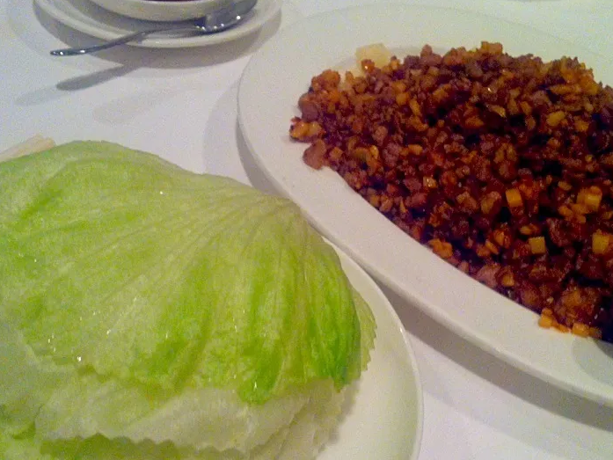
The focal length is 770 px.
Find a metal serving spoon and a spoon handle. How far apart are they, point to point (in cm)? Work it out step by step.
Metal serving spoon: pixel (182, 26), depth ≈ 48.5 cm
Spoon handle: pixel (120, 40), depth ≈ 45.9 cm
Difference across the image ≈ 3.6 cm
Depth difference = 48.5 − 45.9 = 2.6 cm
Total distance = √(difference across the image² + depth difference²) = √(3.6² + 2.6²) = 4.4 cm
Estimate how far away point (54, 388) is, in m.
0.260
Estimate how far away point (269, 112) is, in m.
0.428
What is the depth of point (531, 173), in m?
0.406
